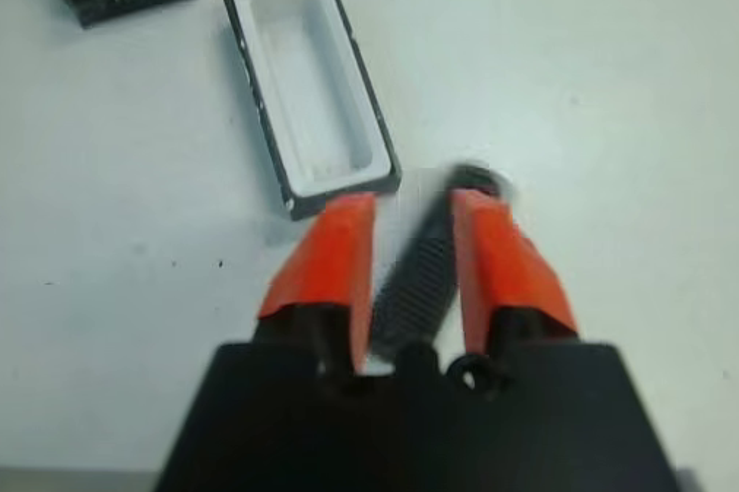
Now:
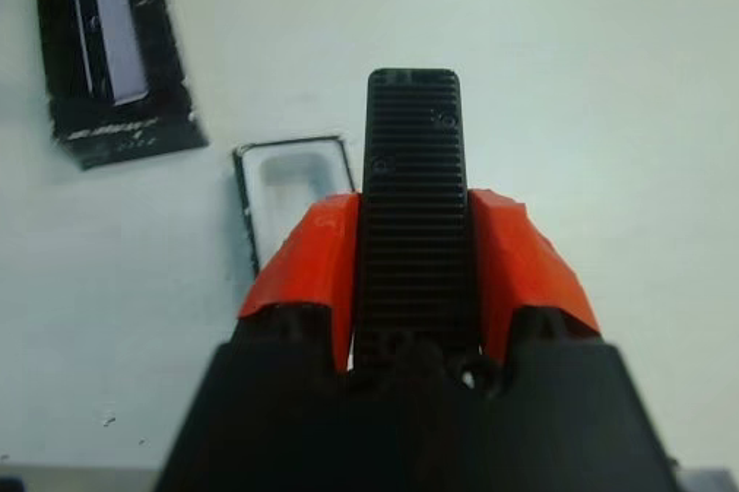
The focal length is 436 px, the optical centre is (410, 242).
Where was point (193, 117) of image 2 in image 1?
out of view
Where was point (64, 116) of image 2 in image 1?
out of view
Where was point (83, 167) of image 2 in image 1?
[83, 22]
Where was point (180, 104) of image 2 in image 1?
out of view
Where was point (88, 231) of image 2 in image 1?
[94, 83]
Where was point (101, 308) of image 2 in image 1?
[116, 152]
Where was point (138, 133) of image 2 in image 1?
out of view
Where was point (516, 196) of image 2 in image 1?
[518, 34]
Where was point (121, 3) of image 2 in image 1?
out of view
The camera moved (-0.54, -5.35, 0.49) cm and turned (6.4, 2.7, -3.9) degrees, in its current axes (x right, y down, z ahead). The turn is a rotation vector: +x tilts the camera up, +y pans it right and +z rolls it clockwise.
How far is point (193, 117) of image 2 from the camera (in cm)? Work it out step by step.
In image 1: out of view, so can't triangulate
Depth ≈ 18.8 cm
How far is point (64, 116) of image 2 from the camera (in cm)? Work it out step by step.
In image 1: out of view, so can't triangulate
Depth ≈ 17.4 cm
